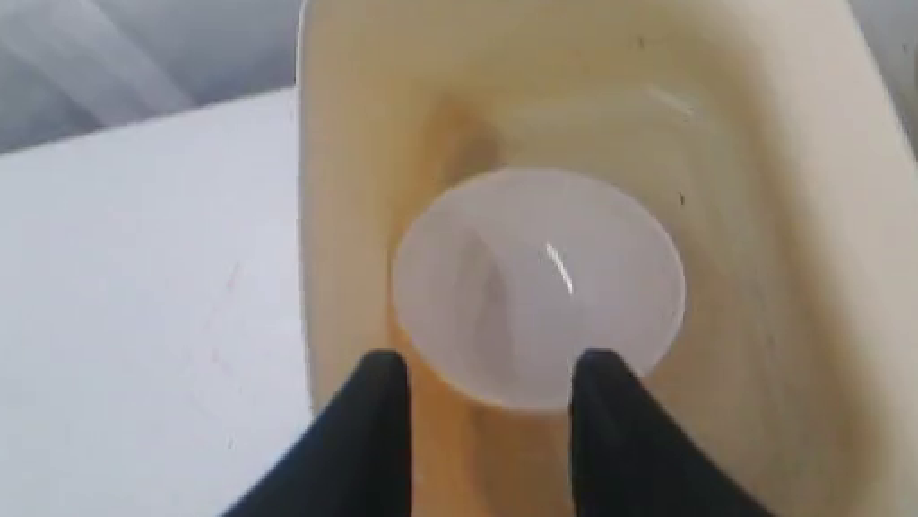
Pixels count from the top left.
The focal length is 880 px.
Straight-line distance, gripper fingertips to the small white bowl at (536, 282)? Round it. 0.28 metres.
